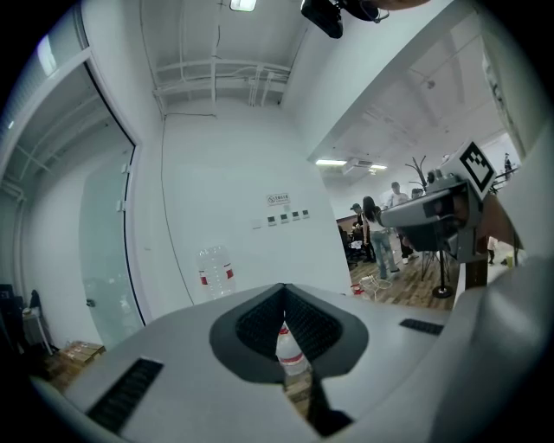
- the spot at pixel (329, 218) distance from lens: 1.52 m
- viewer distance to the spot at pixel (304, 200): 1.46 m
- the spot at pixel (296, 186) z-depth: 1.47 m
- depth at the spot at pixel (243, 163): 1.33 m
